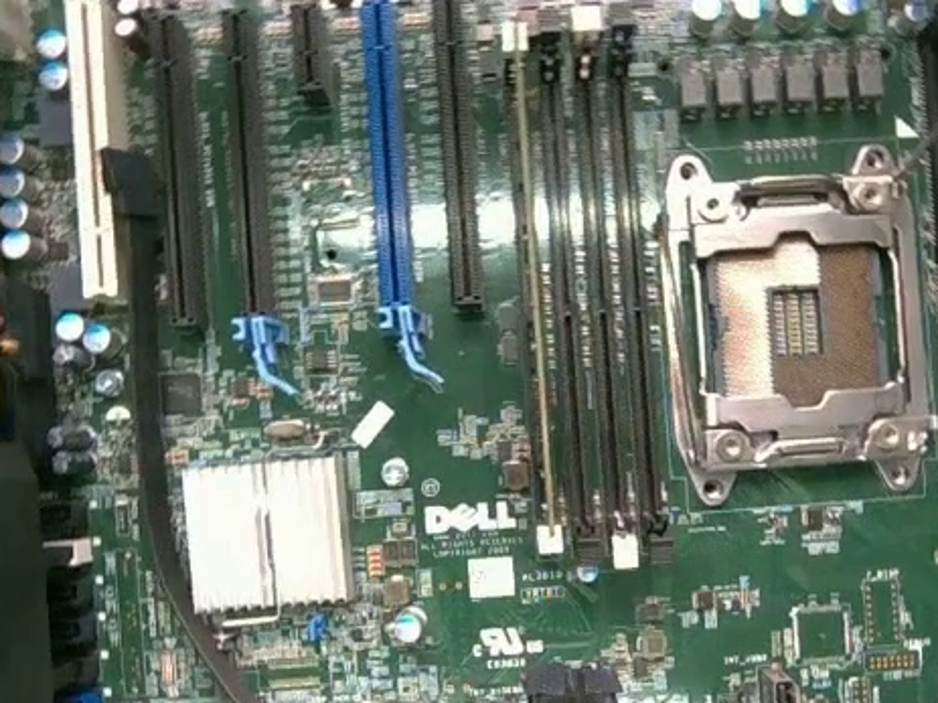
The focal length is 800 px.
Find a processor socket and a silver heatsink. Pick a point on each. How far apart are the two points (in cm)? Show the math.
Processor socket: pixel (789, 278), depth ~ 23.4 cm
Silver heatsink: pixel (266, 523), depth ~ 22.7 cm
Offset in the image plane ~ 16.7 cm
Depth offset = 23.4 - 22.7 = 0.7 cm
Straight-line distance = sqrt(offset in the image plane**2 + depth offset**2) = sqrt(16.7**2 + 0.7**2) = 16.7 cm
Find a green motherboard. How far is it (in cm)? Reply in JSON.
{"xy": [839, 582], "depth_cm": 23.7}
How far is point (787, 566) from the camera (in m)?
0.237
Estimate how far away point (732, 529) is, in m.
0.237
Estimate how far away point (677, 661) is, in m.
0.237
